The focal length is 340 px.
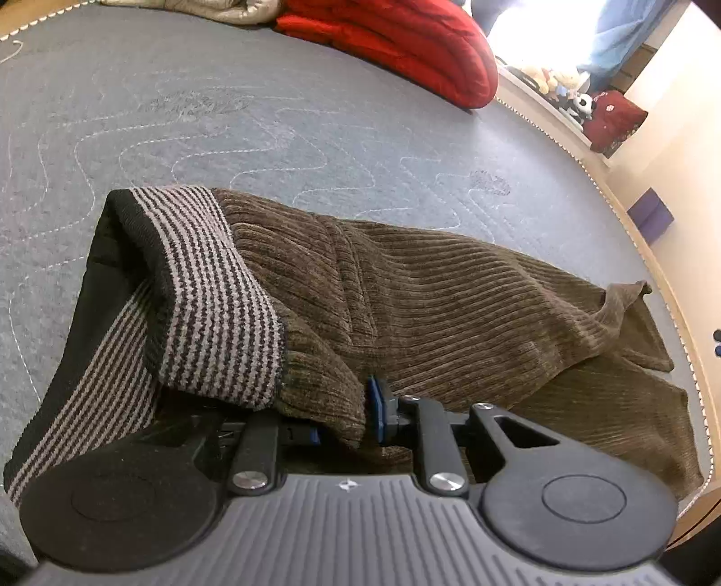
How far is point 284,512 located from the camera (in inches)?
2.05

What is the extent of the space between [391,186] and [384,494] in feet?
1.07

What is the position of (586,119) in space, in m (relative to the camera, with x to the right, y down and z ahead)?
(1.174, -0.923, 1.221)

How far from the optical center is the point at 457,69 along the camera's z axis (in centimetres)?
64.6

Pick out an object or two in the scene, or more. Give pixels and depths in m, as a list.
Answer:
- grey mattress (225, 126): 0.288 m
- grey-and-black striped waistband (212, 289): 0.087 m

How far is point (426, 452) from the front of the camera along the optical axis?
7.1 centimetres

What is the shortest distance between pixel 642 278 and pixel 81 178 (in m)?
1.24

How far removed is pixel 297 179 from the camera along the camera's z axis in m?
0.28

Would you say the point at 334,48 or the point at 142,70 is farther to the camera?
the point at 334,48

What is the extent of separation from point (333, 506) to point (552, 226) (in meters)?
0.62

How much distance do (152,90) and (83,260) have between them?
0.26 meters

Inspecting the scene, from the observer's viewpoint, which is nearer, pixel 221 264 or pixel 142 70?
pixel 221 264

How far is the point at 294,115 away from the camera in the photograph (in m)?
0.35

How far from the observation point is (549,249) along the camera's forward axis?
453 millimetres

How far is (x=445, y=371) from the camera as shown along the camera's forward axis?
0.521ft

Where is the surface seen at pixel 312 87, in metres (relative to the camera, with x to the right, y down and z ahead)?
(-0.064, -0.321, 0.431)

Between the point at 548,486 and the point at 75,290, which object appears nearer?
the point at 548,486

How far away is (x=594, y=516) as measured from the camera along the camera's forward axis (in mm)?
41
